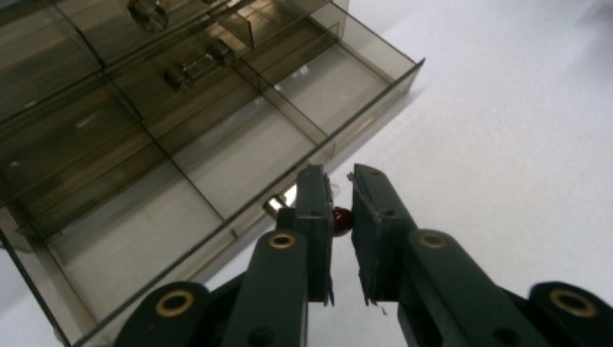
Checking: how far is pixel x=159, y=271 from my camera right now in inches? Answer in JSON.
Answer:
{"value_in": 6.1}
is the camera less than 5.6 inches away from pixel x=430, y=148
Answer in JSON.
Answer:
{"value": false}
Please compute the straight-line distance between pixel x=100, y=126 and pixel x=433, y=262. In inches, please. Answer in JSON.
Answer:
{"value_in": 5.7}
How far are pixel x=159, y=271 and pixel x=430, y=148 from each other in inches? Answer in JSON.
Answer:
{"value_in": 6.7}
